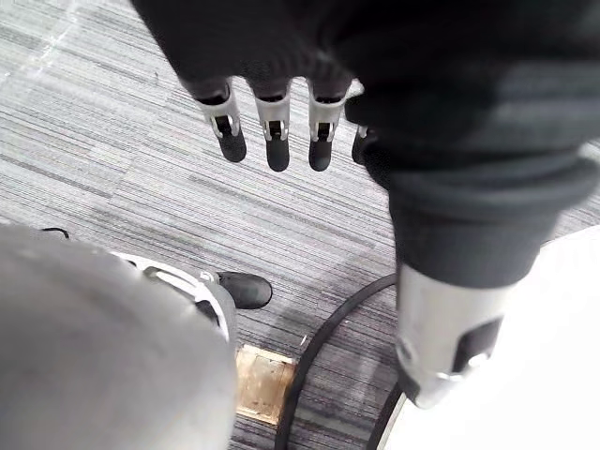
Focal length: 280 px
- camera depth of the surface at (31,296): 11.5 cm
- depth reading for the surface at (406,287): 8.1 cm
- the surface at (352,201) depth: 58.8 cm
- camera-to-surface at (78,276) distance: 13.9 cm
